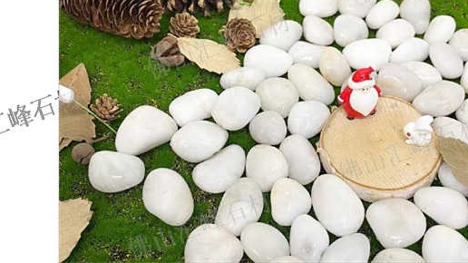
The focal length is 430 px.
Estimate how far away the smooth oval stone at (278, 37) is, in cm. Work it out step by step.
Edge pixels: (260, 36), (301, 36)
Physical size ~ 3.7 cm
Size in pixels = 301 - 260 = 41 px
Depth = focal length * physical size / size in pixels = 430 * 3.7 / 41 = 38.8 cm
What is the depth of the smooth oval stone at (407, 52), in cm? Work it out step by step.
Edge pixels: (390, 54), (428, 51)
Physical size ~ 3.4 cm
Size in pixels = sqrt((428 - 390)**2 + (54 - 51)**2) = 38 px
Depth = focal length * physical size / size in pixels = 430 * 3.4 / 38 = 38.5 cm
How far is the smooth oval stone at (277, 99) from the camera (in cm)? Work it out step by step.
Edge pixels: (256, 94), (299, 94)
Physical size ~ 3.4 cm
Size in pixels = 299 - 256 = 43 px
Depth = focal length * physical size / size in pixels = 430 * 3.4 / 43 = 34.0 cm
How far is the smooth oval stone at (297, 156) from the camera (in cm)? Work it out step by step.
Edge pixels: (292, 134), (309, 183)
Physical size ~ 3.8 cm
Size in pixels = sqrt((309 - 292)**2 + (183 - 134)**2) = 52 px
Depth = focal length * physical size / size in pixels = 430 * 3.8 / 52 = 31.4 cm
